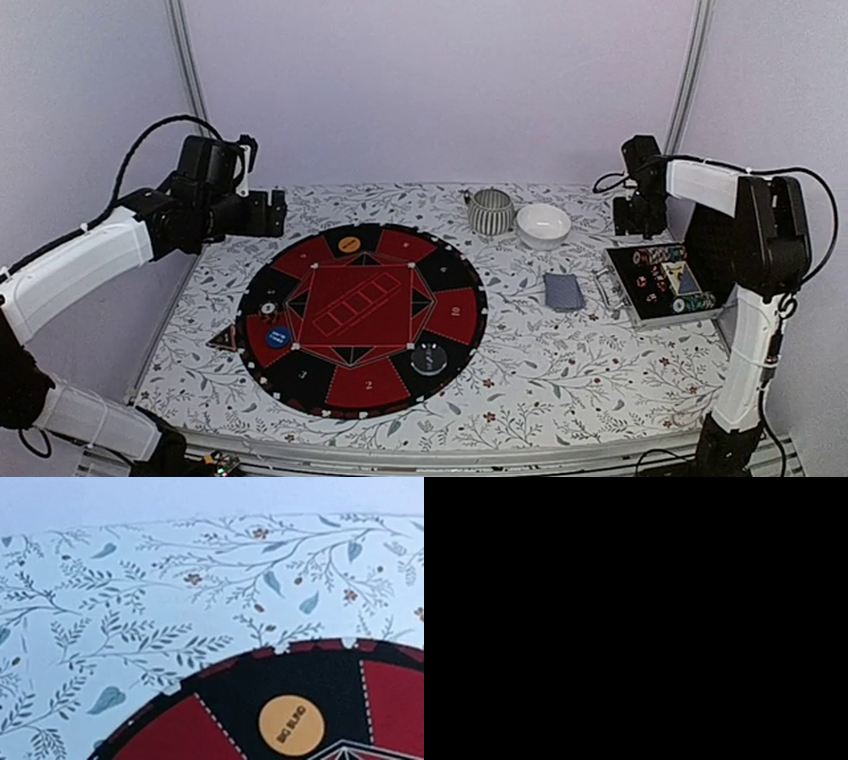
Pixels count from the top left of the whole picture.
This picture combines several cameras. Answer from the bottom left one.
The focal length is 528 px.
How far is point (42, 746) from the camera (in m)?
0.383
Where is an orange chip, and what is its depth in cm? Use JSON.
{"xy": [291, 725], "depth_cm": 37.6}
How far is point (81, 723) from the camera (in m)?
0.391
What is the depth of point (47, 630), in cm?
44.1
